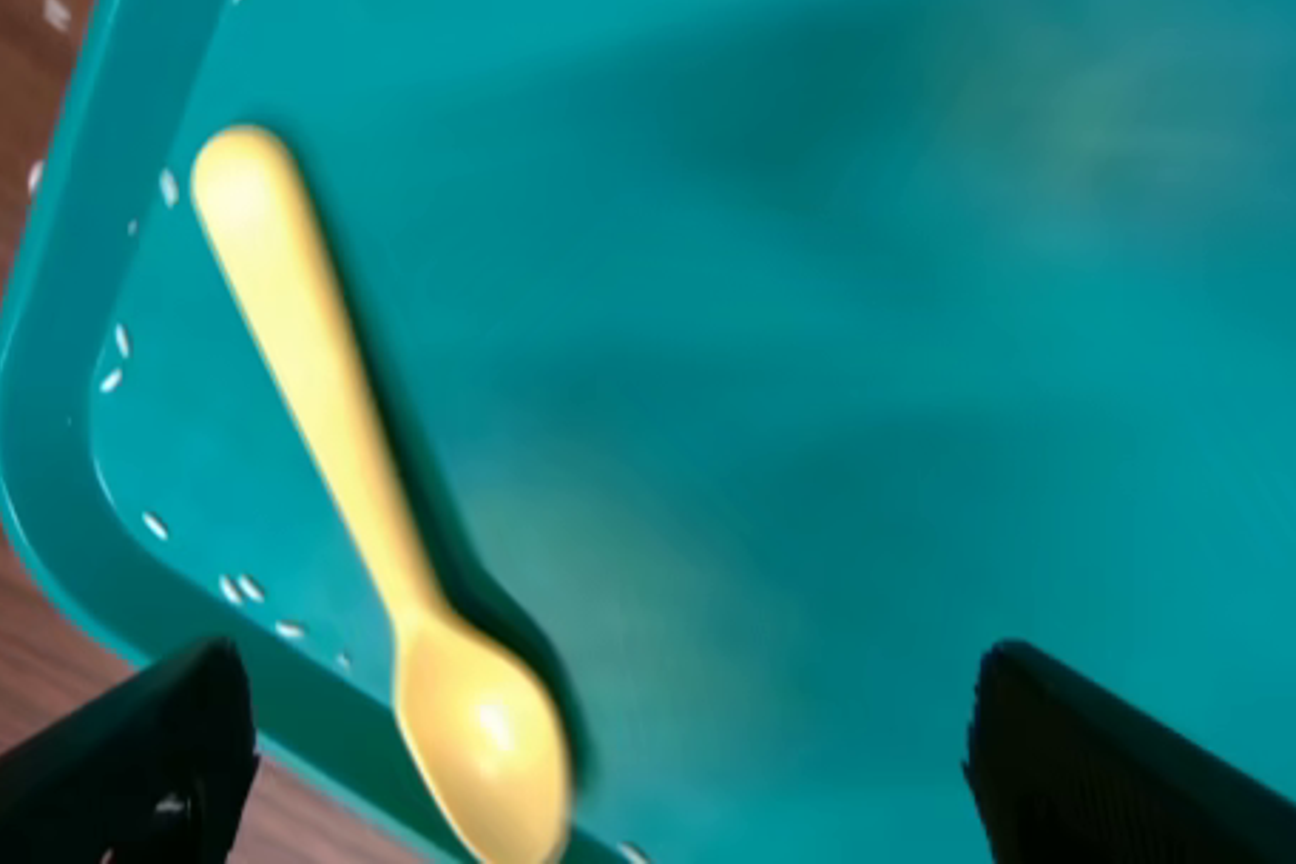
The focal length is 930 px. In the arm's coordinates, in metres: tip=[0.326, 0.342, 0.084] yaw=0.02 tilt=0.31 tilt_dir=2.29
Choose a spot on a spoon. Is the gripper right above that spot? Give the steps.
Spoon: pixel (476, 706)
Going straight down, the gripper lands at: (701, 447)
Gap right in the picture ≈ -0.043 m
Gap up in the picture ≈ -0.056 m
Picture right, in the arm's axes = (cos(yaw), sin(yaw)) = (cos(0.02), sin(0.02)) = (1.000, 0.020)
Picture up, in the arm's axes = (-sin(yaw), cos(yaw)) = (-0.020, 1.000)
Move = gap right × picture right + gap up × picture up = -0.043 × (1.000, 0.020) + (-0.056) × (-0.020, 1.000) = (-0.042, -0.057) m
New position = tip + move = (0.326, 0.342) + (-0.042, -0.057) = (0.284, 0.285) m
Length of the move = √((-0.042)² + (-0.057)²) = 0.071 m
Lined up (within 0.02 m)? 0.071 ≥ 0.02, so no
